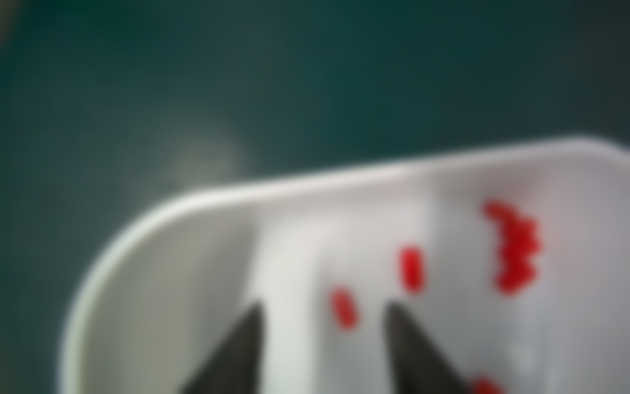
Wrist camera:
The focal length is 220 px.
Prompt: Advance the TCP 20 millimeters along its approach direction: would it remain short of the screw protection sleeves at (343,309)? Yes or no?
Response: Yes.

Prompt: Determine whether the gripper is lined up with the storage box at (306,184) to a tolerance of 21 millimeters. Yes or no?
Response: No.

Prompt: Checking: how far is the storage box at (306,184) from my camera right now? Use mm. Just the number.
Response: 89

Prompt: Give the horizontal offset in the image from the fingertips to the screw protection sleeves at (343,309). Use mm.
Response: 15 right

